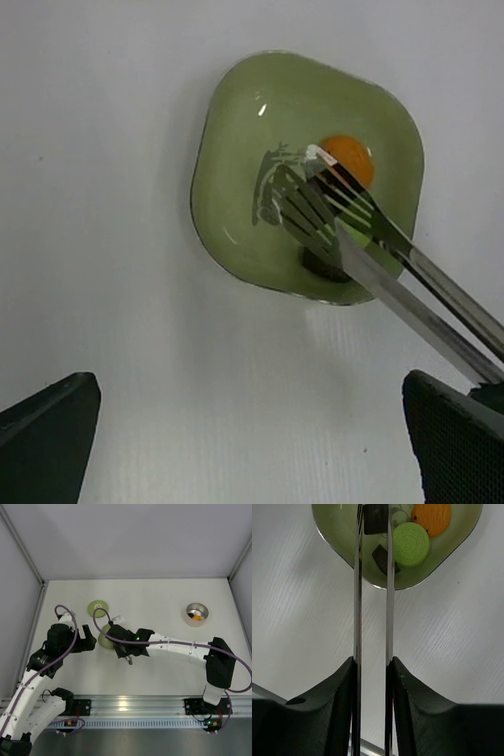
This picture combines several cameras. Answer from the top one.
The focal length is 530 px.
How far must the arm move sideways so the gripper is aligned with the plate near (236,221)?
Should be 0.7 cm left.

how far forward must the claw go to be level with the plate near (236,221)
17.4 cm along the approach axis.

